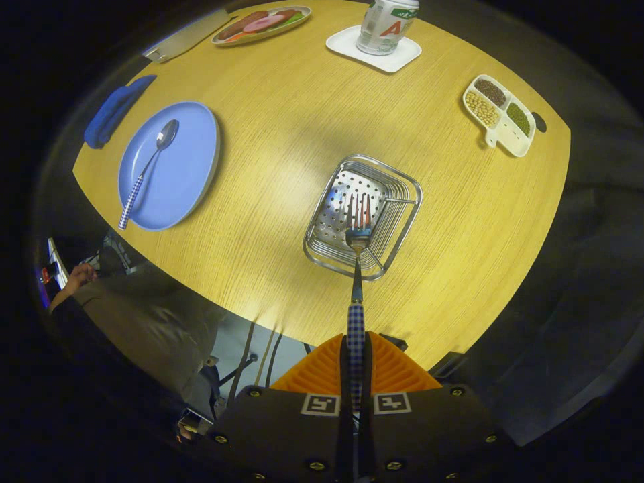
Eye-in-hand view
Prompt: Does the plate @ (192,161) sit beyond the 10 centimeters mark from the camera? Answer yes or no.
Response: yes

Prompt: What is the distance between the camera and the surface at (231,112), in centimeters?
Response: about 23.5 centimeters

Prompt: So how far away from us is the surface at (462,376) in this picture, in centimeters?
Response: about 32.5 centimeters

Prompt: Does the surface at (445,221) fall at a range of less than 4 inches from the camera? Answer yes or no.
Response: no

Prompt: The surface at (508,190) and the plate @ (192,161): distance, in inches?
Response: about 18.4 inches

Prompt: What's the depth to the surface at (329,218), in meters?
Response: about 0.260 meters

